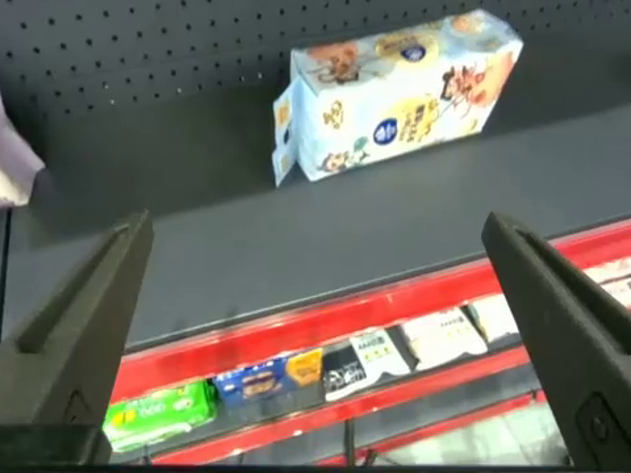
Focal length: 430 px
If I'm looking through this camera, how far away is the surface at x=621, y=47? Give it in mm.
593 mm
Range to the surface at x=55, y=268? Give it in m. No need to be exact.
0.37 m
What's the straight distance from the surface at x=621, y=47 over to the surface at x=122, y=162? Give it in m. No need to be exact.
0.65 m
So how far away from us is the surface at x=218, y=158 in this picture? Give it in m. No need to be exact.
0.45 m
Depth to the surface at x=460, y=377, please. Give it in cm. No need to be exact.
77 cm
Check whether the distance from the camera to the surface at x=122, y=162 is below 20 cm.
nope
